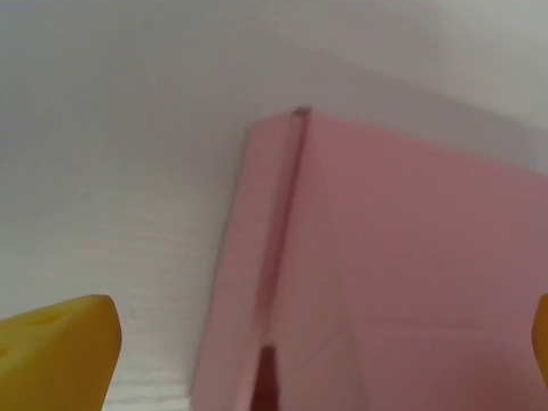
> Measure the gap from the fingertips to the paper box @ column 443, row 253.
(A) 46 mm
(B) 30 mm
(A)
